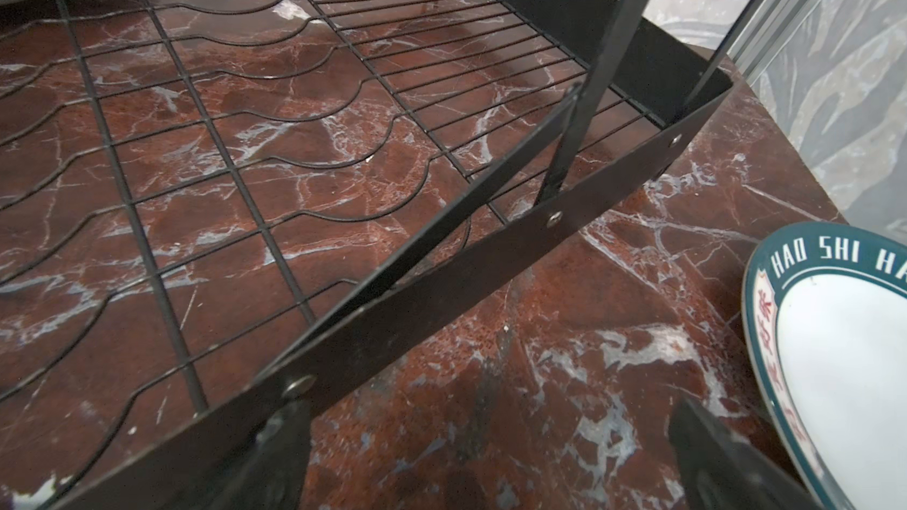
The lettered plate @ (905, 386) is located twenty-four centimetres from the end effector's fingertips.
